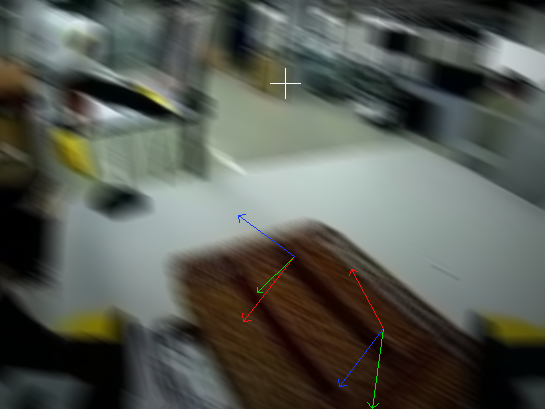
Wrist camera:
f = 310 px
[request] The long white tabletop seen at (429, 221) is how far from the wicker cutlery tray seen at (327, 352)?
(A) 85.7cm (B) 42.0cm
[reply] B
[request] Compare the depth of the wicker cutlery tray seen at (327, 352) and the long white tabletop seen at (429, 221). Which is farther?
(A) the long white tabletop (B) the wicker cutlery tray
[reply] A
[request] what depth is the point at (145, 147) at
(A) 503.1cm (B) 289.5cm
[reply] B
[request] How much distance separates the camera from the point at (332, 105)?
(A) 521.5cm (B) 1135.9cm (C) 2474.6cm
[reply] A
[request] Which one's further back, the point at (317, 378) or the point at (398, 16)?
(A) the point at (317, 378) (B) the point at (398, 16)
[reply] B
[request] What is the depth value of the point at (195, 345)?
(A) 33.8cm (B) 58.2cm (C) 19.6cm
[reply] A
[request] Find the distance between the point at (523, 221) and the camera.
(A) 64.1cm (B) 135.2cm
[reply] A
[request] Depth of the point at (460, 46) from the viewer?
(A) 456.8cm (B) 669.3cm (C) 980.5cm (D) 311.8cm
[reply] A
